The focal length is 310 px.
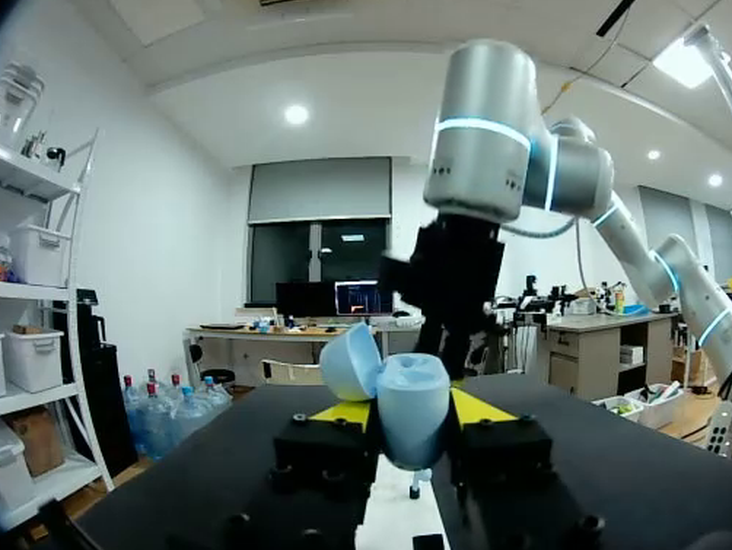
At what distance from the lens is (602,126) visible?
6.166 feet

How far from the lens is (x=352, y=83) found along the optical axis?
188.1 cm

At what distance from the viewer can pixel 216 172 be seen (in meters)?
2.891

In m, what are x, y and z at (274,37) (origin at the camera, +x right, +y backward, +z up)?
(-0.626, -1.409, 1.437)

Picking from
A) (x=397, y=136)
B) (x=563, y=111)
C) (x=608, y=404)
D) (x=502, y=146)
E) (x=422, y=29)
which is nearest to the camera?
(x=502, y=146)

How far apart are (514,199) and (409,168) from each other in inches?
122.09

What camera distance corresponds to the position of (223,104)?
197.2cm

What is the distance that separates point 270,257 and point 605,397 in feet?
10.854

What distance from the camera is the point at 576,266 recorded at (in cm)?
284.3

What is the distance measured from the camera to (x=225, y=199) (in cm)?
312.5

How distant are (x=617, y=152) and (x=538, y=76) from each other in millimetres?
1591

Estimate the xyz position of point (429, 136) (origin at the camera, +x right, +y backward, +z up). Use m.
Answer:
(0.561, -2.628, 1.304)

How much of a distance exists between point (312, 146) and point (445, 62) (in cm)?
162.7

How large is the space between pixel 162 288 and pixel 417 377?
8.617ft

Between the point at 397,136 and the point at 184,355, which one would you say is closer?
the point at 184,355

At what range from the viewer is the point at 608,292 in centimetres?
219.2

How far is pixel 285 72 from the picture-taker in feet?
5.581

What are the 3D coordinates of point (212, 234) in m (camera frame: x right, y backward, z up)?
(-1.621, -2.908, 0.417)

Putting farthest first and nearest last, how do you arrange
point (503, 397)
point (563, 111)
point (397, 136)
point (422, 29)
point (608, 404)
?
point (397, 136) → point (563, 111) → point (422, 29) → point (608, 404) → point (503, 397)

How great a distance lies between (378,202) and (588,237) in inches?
96.78

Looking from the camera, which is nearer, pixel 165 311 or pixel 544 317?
pixel 544 317

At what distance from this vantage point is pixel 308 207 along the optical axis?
3.186 meters

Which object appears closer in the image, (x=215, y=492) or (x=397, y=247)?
(x=215, y=492)
